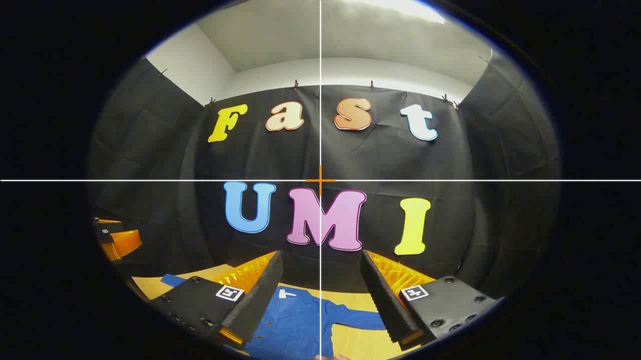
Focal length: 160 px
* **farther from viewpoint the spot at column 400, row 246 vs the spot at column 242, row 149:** the spot at column 242, row 149
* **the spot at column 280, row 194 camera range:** 30.6 inches
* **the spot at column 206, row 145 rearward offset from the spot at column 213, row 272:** 8.2 inches
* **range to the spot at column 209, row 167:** 33.9 inches
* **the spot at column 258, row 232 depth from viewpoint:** 30.0 inches
